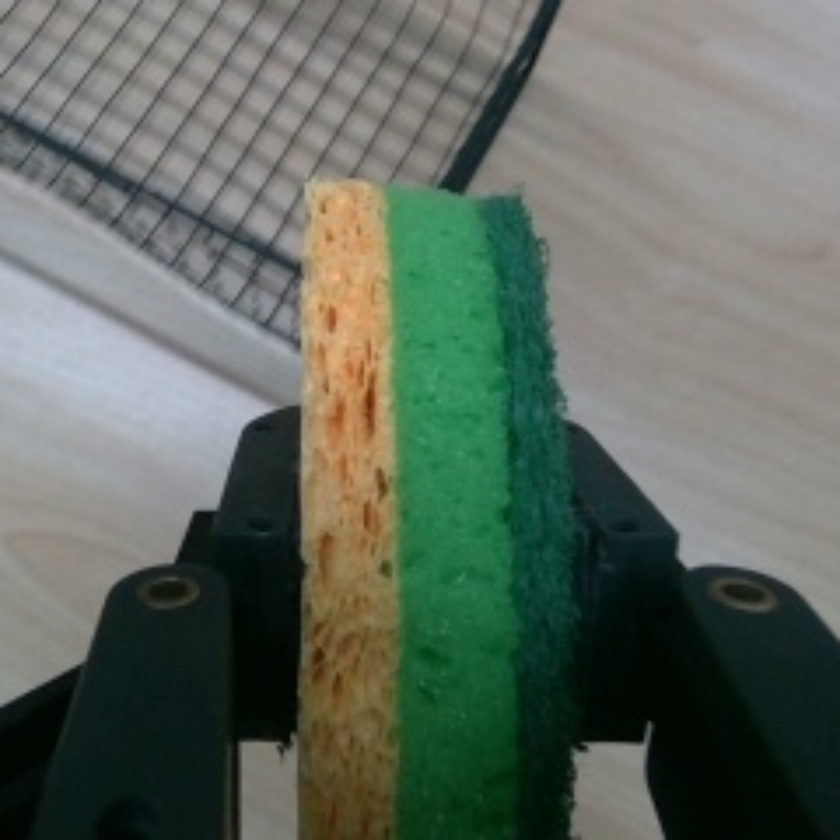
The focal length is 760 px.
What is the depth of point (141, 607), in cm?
7.1
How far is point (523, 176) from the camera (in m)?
0.275
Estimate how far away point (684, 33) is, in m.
0.291
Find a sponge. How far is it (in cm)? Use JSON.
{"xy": [439, 708], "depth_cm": 7.0}
